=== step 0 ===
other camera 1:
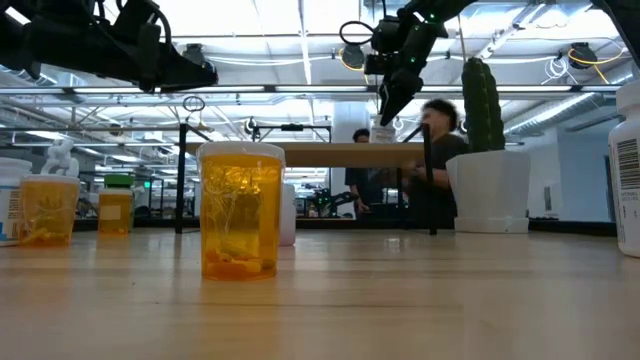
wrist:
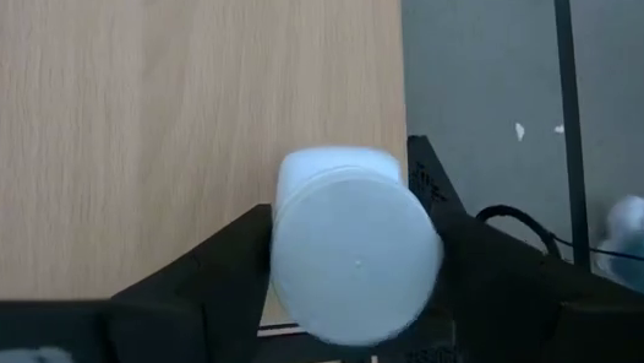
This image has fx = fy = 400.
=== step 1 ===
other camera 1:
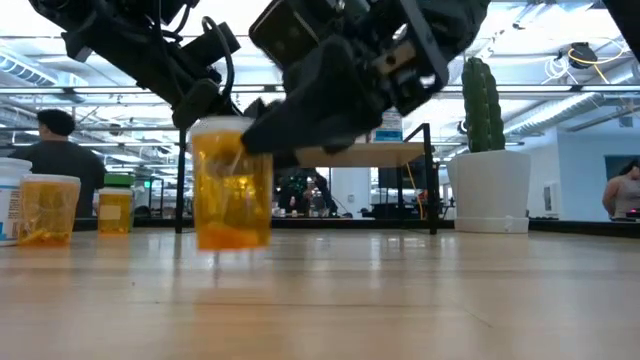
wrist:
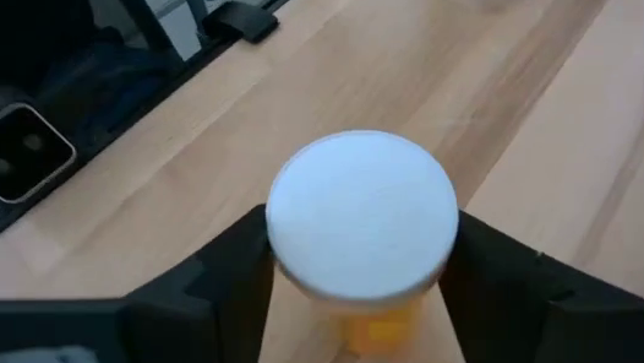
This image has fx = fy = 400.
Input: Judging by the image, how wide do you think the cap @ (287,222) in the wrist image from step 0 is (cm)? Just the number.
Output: 3.8
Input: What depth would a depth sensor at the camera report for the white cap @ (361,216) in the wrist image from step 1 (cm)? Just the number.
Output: 8.8
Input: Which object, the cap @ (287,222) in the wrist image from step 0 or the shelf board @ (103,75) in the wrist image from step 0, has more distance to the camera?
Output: shelf board
